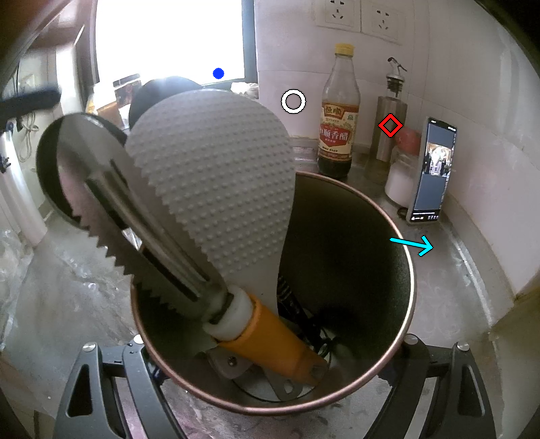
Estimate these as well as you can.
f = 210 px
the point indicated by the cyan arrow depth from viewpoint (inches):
9.3
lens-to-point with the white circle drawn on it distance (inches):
12.9
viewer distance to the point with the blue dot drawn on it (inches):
15.7
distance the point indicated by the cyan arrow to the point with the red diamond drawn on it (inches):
8.4
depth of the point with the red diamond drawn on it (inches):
11.0
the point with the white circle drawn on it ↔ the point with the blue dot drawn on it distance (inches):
9.9
